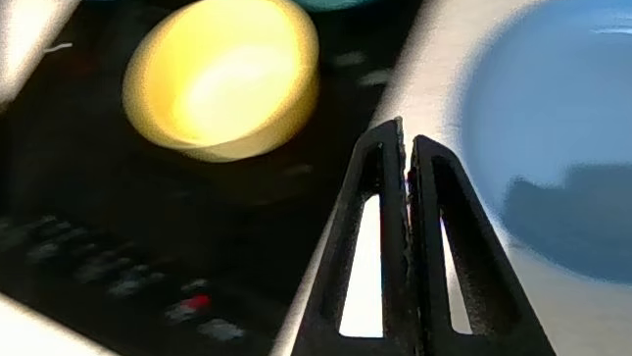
depth reading for the spot at (125, 295) - 40.8 cm
range to the spot at (581, 74) - 39.3 cm
measured depth of the spot at (131, 141) - 46.3 cm
range to the spot at (145, 213) - 43.2 cm
the spot at (83, 304) camera range - 41.3 cm
the spot at (131, 141) / the spot at (485, 147) distance - 24.9 cm
sensor-to-spot at (485, 147) distance - 38.5 cm
